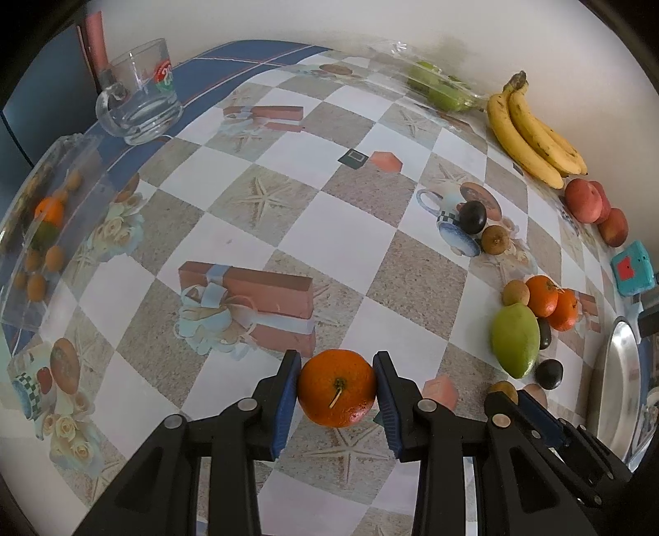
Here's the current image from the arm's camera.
1. How far is the spot at pixel (399, 487) from where the picture was taken? (Unit: centimeters)
12.1
2. Is it the spot at pixel (164, 288) or the spot at pixel (337, 368) that's farther from the camera?
spot at pixel (164, 288)
3. Looking at this photo, what's the depth of the spot at pixel (290, 267)? (Unit: centimeters)
16.2
